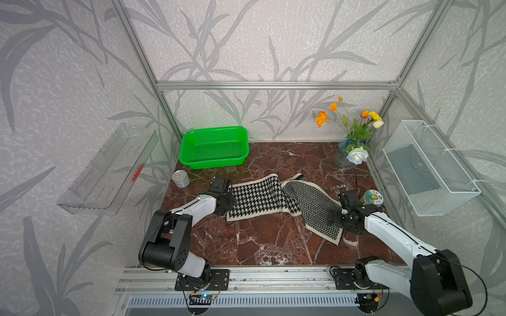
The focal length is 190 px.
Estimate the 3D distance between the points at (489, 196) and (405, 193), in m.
0.226
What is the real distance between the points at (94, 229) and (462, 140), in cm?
129.6
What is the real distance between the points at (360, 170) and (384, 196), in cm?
17.5
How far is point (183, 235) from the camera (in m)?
0.452
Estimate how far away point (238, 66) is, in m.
0.916
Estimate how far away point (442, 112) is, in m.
0.750
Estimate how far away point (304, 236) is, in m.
0.862
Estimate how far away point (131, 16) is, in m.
0.754
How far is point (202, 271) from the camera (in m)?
0.647
